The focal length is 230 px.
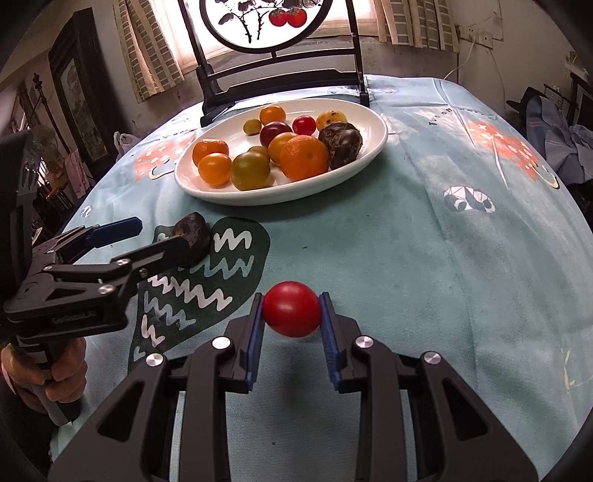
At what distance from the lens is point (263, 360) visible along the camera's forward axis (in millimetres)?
122

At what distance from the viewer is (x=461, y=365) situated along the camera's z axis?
0.089 meters

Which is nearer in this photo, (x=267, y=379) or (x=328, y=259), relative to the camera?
(x=267, y=379)

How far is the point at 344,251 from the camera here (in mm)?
159

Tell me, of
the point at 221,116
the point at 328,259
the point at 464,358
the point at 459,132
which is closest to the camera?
the point at 464,358

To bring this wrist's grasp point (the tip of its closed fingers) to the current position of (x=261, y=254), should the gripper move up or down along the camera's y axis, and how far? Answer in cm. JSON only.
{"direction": "up", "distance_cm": 2.7}

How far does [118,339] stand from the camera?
0.144 metres

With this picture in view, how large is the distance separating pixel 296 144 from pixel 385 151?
0.109 metres

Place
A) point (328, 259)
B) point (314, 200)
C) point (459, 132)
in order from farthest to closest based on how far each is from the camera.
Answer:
1. point (459, 132)
2. point (314, 200)
3. point (328, 259)

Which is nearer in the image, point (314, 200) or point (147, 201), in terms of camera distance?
point (314, 200)

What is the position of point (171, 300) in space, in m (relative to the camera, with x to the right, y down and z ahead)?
(-0.101, 0.048, 0.165)

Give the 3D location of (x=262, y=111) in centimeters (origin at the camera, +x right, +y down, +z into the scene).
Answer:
(-4.7, -19.6, 30.0)

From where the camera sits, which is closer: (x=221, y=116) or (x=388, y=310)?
(x=388, y=310)

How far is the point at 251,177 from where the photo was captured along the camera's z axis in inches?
7.68

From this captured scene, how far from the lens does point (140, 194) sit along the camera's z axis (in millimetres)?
293

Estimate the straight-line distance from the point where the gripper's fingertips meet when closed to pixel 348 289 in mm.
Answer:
36

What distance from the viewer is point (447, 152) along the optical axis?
196 millimetres

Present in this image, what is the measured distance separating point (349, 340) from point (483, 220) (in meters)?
0.143

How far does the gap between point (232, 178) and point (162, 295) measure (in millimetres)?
124

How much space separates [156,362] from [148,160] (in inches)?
17.48

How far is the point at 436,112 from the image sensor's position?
0.273m

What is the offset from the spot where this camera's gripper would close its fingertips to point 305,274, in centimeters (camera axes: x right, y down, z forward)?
(0.7, -1.4, 2.4)

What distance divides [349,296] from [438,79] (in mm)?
653

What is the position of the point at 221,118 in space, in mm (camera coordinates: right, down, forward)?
(-162, -277, 438)

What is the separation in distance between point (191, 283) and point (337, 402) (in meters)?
0.139

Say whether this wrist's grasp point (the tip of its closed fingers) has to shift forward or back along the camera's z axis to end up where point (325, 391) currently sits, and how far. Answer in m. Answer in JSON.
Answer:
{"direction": "back", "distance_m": 0.026}

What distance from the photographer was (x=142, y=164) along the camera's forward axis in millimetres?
364
